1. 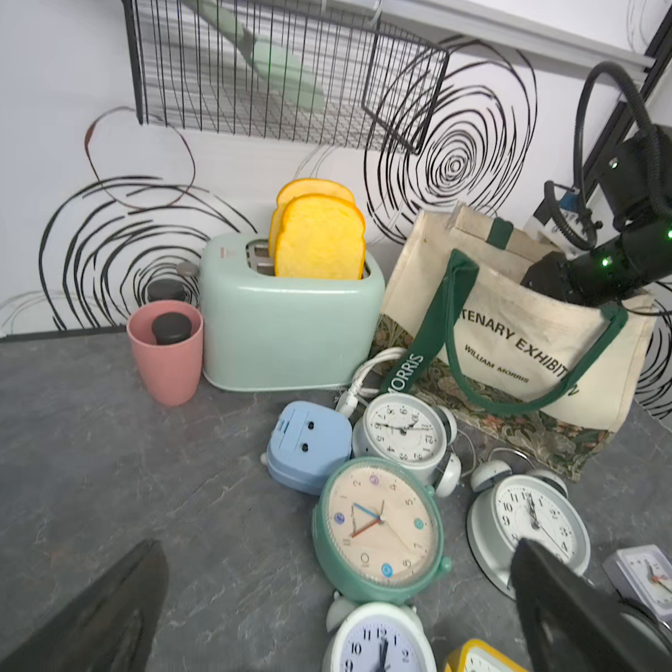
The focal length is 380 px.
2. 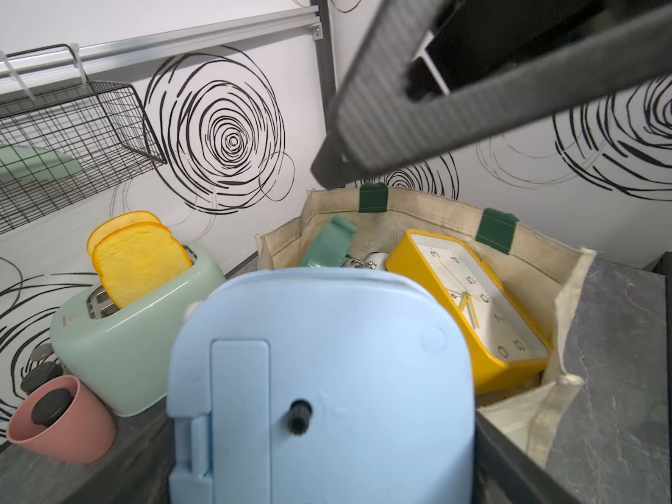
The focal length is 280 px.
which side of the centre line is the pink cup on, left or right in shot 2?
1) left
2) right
1) left
